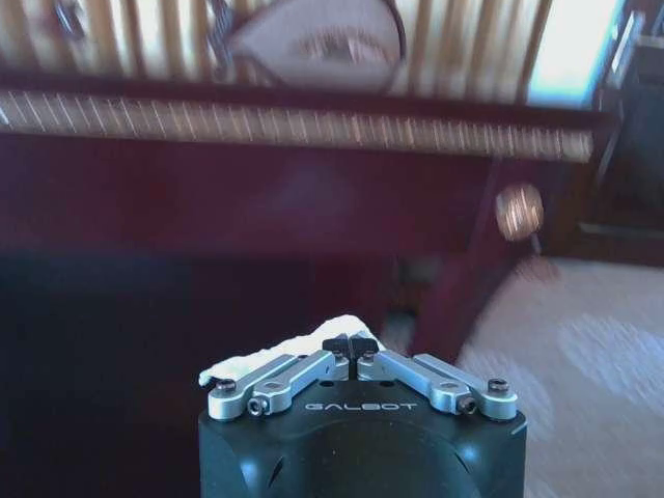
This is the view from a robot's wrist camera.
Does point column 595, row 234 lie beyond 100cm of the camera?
yes
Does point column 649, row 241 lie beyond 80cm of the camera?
yes
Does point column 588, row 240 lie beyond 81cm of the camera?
yes
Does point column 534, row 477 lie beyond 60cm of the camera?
yes
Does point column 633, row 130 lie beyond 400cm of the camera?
no
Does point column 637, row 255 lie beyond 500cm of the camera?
no
